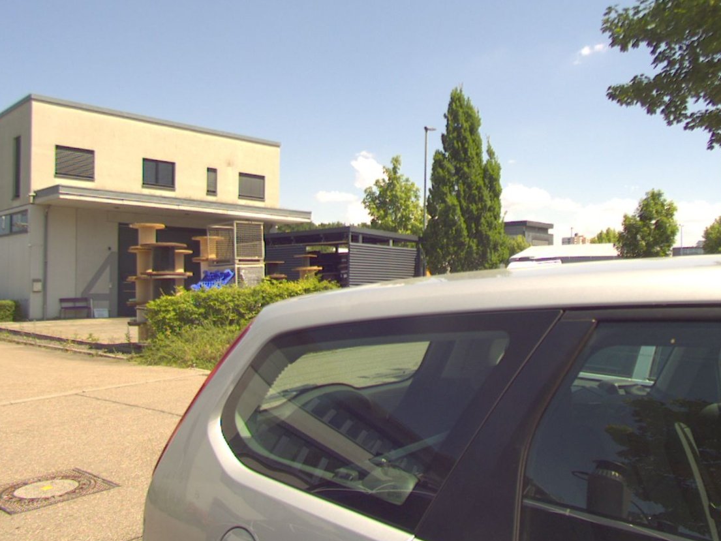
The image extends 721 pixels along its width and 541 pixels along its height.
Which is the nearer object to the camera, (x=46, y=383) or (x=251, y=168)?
(x=46, y=383)

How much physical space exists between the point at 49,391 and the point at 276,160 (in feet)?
89.1

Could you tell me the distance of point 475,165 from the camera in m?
26.6

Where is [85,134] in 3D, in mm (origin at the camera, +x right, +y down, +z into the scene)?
(-11976, -5747, 28565)

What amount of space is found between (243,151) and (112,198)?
9182 mm

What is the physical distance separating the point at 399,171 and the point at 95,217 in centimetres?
1524

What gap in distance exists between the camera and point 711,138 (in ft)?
32.3

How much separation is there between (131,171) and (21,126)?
4.67 m

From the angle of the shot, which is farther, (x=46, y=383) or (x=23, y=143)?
(x=23, y=143)

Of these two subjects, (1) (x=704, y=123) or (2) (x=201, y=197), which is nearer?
(1) (x=704, y=123)

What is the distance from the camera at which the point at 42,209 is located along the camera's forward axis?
2733cm

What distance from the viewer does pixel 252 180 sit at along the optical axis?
1359 inches

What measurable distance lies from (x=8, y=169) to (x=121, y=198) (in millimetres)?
6762

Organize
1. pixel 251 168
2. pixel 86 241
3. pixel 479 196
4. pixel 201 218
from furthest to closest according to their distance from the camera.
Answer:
pixel 251 168 → pixel 201 218 → pixel 86 241 → pixel 479 196

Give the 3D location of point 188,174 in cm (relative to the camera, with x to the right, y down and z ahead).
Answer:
(-837, -455, 3185)

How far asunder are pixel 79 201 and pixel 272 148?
12239 mm

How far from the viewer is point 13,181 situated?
94.9 feet

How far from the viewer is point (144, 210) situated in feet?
91.7

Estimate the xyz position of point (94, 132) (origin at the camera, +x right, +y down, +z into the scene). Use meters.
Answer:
(-11.69, -5.86, 28.81)

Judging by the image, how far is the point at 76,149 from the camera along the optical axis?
28.3 m

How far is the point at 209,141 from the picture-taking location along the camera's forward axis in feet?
107

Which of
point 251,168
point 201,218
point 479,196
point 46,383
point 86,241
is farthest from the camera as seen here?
point 251,168

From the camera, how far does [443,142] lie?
27766mm
